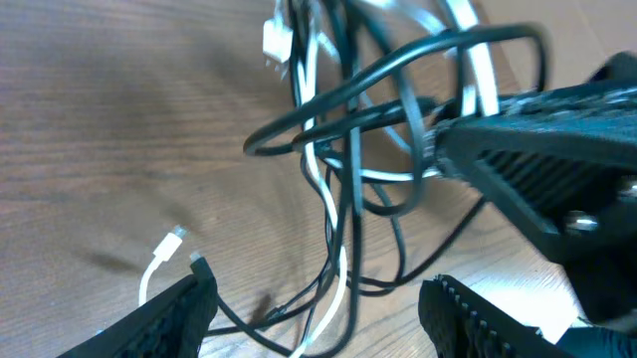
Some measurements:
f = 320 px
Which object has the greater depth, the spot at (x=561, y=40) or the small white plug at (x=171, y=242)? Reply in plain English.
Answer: Comparing the spot at (x=561, y=40) with the small white plug at (x=171, y=242), the object at greater depth is the spot at (x=561, y=40).
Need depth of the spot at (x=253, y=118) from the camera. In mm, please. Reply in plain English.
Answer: The spot at (x=253, y=118) lies at roughly 406 mm from the camera.
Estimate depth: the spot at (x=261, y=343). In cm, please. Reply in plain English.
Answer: The spot at (x=261, y=343) sits 33.5 cm from the camera.
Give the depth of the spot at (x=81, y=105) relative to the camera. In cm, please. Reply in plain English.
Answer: The camera sees the spot at (x=81, y=105) at a depth of 31.5 cm.
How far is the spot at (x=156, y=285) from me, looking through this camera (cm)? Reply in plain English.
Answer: In camera coordinates, the spot at (x=156, y=285) has a depth of 30.4 cm.
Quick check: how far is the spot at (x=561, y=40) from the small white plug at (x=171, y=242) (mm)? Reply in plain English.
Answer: The small white plug at (x=171, y=242) lies at a distance from the spot at (x=561, y=40) of about 870 mm.
